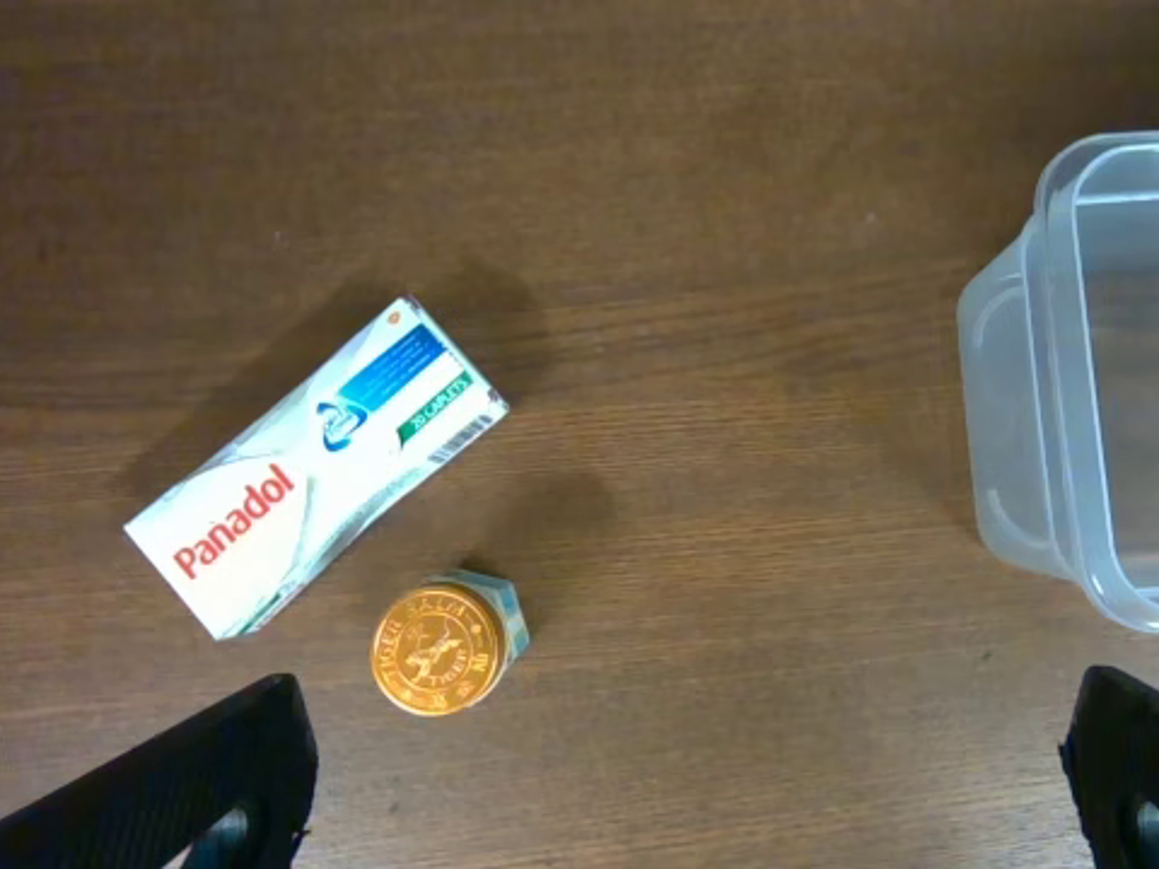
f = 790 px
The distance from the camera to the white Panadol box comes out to 25.4 centimetres.
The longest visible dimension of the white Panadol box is 12.0 centimetres.
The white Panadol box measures 4.9 centimetres across.
